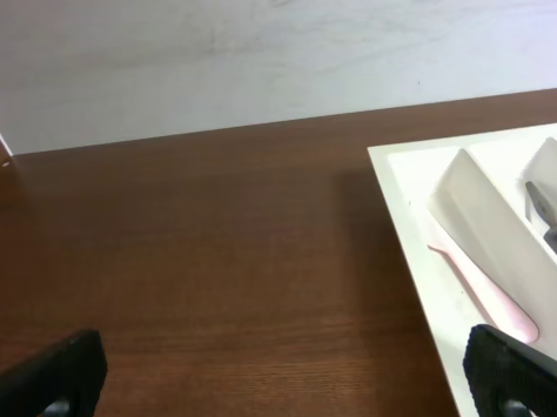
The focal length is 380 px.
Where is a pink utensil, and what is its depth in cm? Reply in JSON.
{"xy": [507, 315], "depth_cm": 27.1}
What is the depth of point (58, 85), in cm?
59.0
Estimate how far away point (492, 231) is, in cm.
31.7
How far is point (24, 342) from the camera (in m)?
0.32
